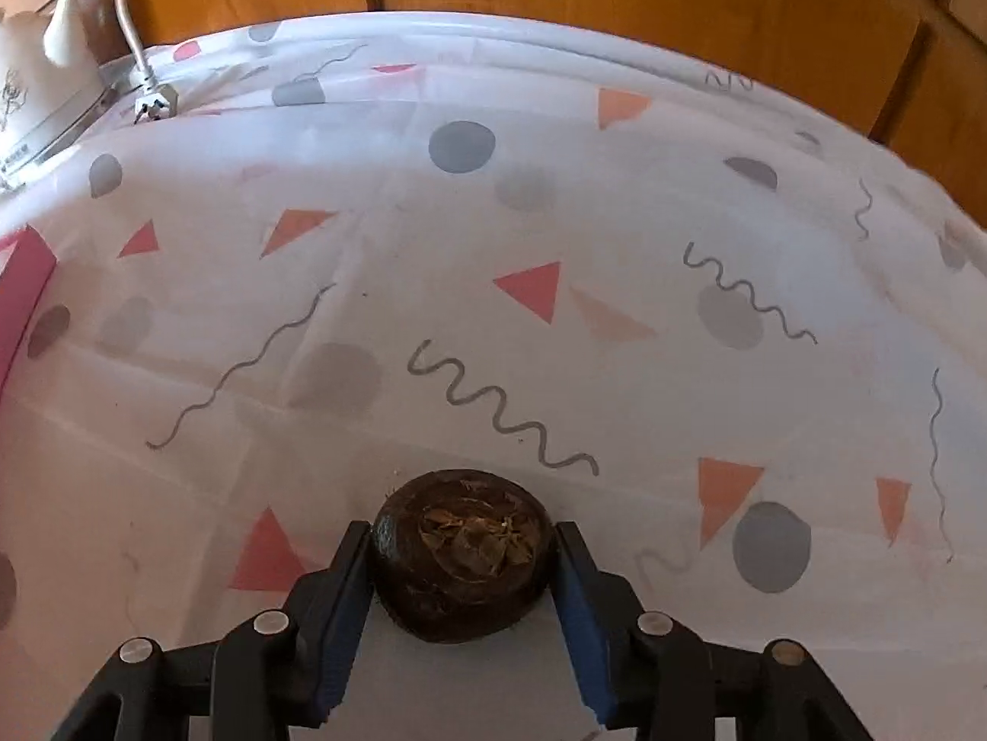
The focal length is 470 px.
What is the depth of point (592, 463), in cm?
13.5
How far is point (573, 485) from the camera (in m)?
0.132
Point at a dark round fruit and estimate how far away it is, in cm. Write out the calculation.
Position in the image: (464, 545)
Opposite edges: (371, 556), (554, 556)
Size in pixels = 554 − 371 = 183 px
Real size ≈ 4.3 cm
Depth = focal length × real size / size in pixels = 470 × 4.3 / 183 = 11.0 cm
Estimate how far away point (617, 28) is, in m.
0.226
